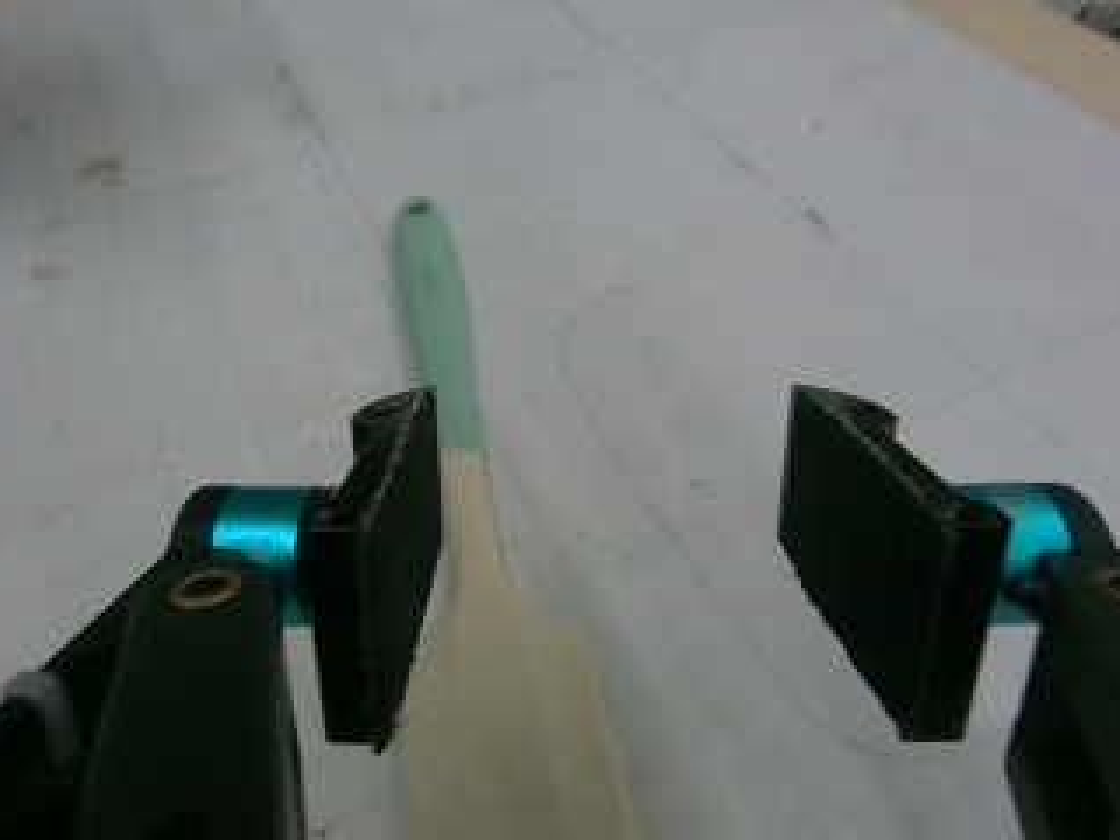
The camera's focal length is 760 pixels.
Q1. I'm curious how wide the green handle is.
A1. 16 mm.

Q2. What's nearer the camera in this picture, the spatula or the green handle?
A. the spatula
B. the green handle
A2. A. the spatula

